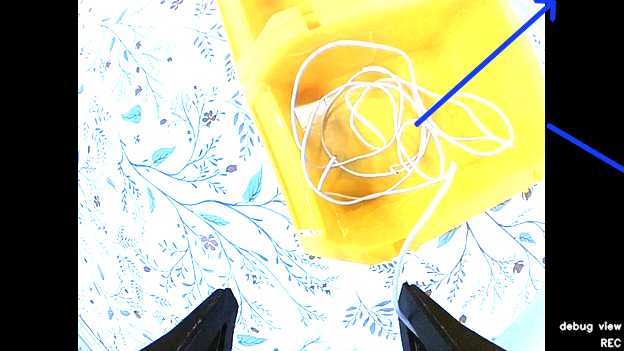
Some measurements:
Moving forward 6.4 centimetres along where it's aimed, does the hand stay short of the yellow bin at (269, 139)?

Yes.

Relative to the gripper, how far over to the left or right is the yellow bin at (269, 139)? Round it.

Left: 3 centimetres.

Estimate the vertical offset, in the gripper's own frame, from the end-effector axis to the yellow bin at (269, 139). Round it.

Up: 4 centimetres.

